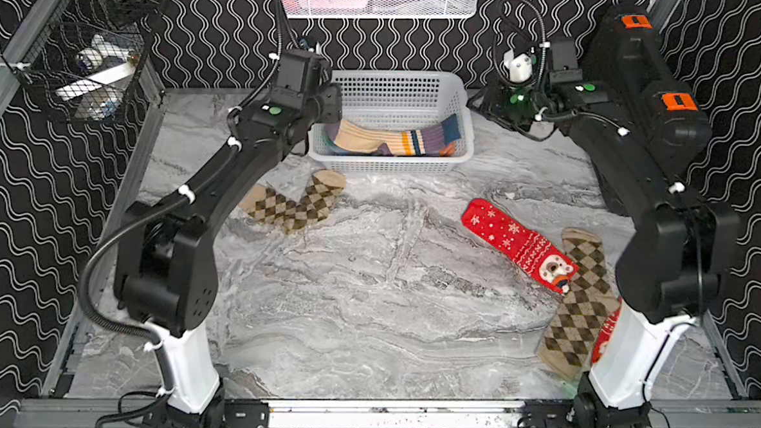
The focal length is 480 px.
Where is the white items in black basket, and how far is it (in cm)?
(99, 89), 74.4 cm
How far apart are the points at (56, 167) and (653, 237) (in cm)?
93.0
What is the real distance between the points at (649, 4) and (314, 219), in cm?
87.6
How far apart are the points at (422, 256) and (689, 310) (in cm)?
48.0
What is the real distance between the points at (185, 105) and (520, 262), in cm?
86.4
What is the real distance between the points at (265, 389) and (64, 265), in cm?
43.8
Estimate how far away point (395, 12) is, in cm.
92.9
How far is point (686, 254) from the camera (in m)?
0.534
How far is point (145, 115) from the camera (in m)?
1.237
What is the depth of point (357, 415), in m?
0.785
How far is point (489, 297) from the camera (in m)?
0.901
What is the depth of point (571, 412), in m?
0.773
